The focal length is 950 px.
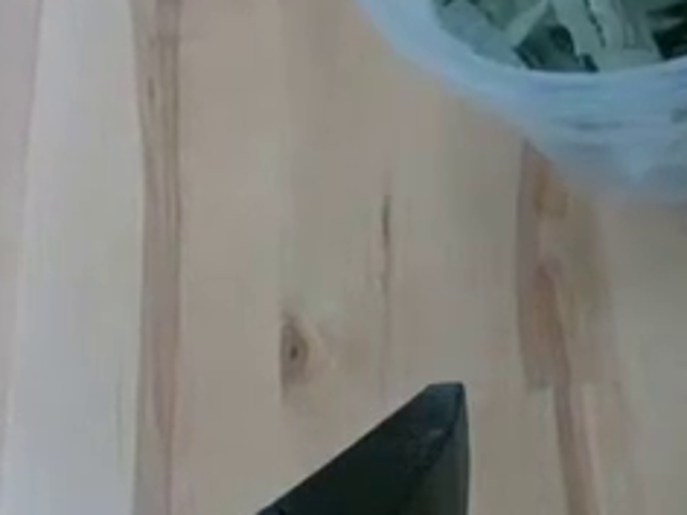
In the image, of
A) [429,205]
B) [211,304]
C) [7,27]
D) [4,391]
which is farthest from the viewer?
[7,27]

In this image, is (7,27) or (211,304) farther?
(7,27)

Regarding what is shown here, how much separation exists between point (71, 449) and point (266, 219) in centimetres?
8.1

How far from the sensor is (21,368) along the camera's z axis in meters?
0.290

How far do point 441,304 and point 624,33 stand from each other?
0.311ft

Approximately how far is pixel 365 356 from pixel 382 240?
0.101ft

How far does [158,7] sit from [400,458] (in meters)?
0.253

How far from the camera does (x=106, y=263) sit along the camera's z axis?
0.288 m

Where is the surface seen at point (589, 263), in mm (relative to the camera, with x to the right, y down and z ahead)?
(59, 1, 218)

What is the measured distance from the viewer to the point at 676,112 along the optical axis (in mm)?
144

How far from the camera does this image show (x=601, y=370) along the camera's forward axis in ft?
0.687

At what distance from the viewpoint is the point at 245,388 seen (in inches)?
9.96

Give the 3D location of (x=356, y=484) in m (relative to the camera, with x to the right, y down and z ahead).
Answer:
(0.001, 0.019, 0.080)

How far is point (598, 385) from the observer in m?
0.209

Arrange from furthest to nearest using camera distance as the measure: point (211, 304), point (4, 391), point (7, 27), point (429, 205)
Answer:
point (7, 27)
point (4, 391)
point (211, 304)
point (429, 205)

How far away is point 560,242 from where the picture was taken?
22.4 centimetres

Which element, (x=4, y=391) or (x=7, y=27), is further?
(x=7, y=27)

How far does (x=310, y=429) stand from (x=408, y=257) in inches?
1.94

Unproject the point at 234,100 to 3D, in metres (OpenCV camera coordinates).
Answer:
(-0.030, -0.045, 0.285)

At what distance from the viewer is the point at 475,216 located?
0.237 metres

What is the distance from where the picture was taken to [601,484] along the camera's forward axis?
0.661 ft

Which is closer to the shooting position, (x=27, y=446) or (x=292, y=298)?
(x=292, y=298)
